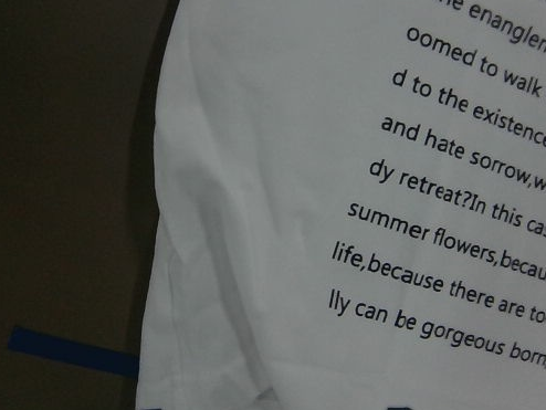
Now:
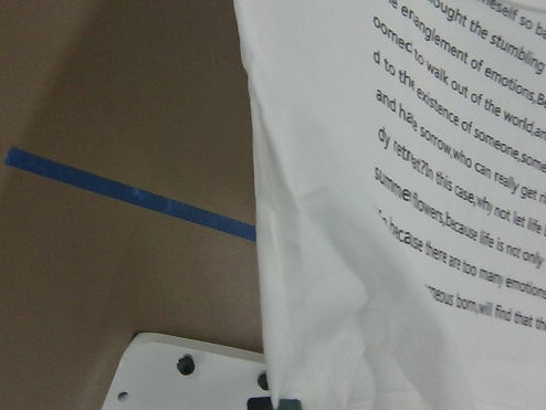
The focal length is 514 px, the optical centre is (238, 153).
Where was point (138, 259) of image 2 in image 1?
out of view
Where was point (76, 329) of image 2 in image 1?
out of view
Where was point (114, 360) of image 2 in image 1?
out of view
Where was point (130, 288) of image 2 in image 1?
out of view
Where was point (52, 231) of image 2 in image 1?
out of view
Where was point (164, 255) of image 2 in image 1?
out of view
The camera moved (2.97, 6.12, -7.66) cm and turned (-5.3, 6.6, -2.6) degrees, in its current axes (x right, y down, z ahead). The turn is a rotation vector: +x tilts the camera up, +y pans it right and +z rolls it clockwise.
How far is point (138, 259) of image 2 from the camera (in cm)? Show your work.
Same point in image 1: out of view, so can't triangulate
Depth ≈ 33.3 cm
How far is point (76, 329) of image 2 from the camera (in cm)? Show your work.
Same point in image 1: out of view, so can't triangulate
Depth ≈ 32.4 cm
